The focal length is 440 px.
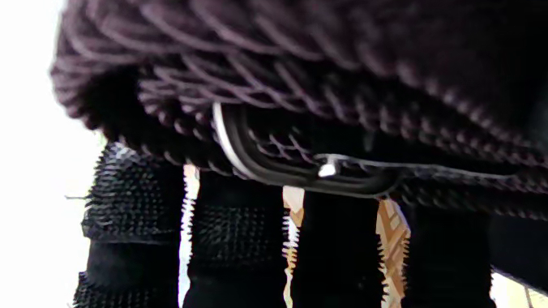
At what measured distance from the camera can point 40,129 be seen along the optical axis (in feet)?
1.26

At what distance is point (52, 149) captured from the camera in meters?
0.39

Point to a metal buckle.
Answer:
[293, 165]

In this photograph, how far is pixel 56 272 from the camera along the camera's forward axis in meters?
0.42

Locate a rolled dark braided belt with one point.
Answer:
(293,4)

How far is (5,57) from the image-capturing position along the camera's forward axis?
0.36 m

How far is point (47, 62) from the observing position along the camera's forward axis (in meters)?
0.38

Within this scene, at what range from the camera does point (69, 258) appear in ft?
1.40

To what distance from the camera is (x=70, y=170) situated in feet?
1.33

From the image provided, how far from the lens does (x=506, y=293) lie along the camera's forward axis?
0.46 meters
